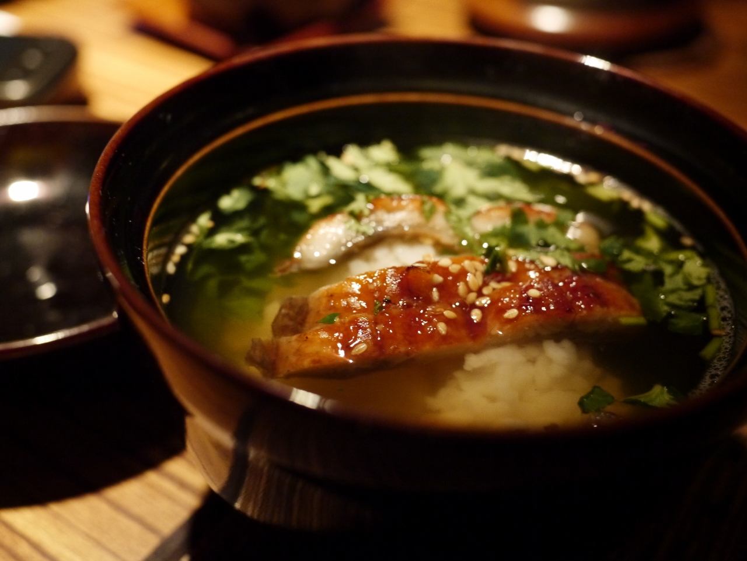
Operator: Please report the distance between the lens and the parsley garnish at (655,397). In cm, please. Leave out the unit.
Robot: 17.3
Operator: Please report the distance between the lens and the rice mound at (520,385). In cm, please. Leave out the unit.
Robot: 17.7
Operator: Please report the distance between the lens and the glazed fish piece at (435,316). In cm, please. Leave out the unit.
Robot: 17.8
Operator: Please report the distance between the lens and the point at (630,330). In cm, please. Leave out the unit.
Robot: 18.9
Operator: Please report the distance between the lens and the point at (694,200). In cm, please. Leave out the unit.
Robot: 20.2
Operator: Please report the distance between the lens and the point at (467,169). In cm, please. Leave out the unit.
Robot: 22.6
